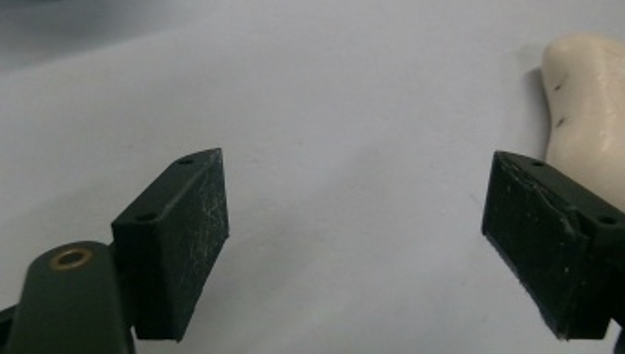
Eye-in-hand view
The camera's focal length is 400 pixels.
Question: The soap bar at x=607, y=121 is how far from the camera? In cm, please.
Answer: Roughly 16 centimeters.

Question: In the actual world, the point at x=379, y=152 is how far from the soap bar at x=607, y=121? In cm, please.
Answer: Roughly 9 centimeters.

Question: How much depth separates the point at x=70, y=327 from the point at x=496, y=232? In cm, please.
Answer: Roughly 4 centimeters.

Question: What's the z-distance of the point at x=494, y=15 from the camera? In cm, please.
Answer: Roughly 22 centimeters.

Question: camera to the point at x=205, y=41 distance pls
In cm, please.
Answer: Roughly 17 centimeters.

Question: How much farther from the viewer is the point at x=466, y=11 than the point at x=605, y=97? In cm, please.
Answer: Roughly 5 centimeters.

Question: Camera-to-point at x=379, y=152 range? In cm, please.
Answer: Roughly 16 centimeters.

